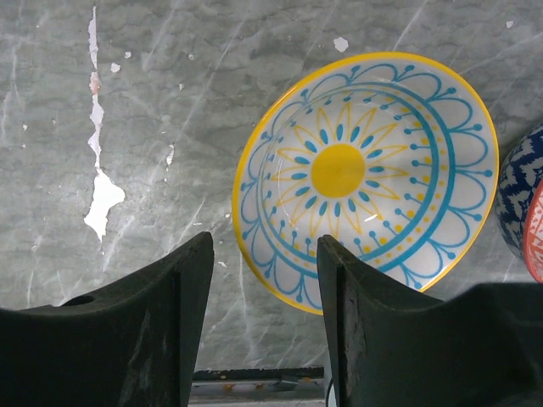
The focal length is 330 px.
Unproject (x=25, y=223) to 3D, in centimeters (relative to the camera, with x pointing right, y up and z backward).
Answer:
(-13.4, -1.2, -17.5)

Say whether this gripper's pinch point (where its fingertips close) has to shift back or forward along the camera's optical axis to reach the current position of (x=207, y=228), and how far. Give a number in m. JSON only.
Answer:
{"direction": "forward", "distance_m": 0.046}

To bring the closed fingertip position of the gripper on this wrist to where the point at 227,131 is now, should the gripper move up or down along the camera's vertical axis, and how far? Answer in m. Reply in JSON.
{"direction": "up", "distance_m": 0.054}

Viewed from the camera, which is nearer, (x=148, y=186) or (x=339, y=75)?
(x=339, y=75)

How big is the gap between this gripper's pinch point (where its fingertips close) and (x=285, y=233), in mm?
27

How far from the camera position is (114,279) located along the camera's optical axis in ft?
0.65

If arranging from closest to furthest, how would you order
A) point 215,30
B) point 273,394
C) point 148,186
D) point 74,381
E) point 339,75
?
1. point 74,381
2. point 339,75
3. point 215,30
4. point 148,186
5. point 273,394

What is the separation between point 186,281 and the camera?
9.6 cm

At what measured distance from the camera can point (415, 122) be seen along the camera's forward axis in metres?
0.17

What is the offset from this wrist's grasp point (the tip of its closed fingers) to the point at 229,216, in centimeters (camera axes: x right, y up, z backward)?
(-2.5, 0.8, -4.6)

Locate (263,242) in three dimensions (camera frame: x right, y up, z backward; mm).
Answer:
(-7, -19, -152)

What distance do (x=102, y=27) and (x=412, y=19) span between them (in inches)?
6.03

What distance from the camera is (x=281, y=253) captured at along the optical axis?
16.5cm

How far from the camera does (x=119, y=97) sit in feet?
0.53

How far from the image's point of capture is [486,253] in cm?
24.5

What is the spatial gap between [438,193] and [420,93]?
56 millimetres

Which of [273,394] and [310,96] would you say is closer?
[310,96]

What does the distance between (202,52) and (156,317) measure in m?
0.13

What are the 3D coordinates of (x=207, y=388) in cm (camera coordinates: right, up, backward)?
(-5.5, -14.6, -25.7)

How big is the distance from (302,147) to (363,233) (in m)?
0.06

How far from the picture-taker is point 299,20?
0.537 feet

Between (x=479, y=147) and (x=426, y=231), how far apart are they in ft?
0.17

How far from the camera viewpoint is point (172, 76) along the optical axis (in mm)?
162

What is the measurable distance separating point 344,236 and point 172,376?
0.13 m

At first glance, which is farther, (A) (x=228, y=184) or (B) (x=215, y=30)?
(A) (x=228, y=184)

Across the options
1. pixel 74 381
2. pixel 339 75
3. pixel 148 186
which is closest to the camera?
pixel 74 381

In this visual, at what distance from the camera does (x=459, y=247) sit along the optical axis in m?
0.17
